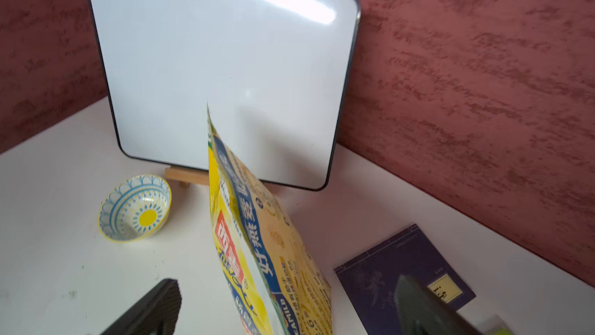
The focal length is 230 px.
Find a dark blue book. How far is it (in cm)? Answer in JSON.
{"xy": [406, 254], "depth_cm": 41.6}
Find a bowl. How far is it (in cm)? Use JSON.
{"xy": [135, 207], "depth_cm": 45.5}
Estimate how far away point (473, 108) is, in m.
0.367
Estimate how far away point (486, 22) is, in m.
0.299
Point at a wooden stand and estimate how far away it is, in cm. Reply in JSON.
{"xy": [188, 176], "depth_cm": 45.0}
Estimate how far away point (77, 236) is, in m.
0.435
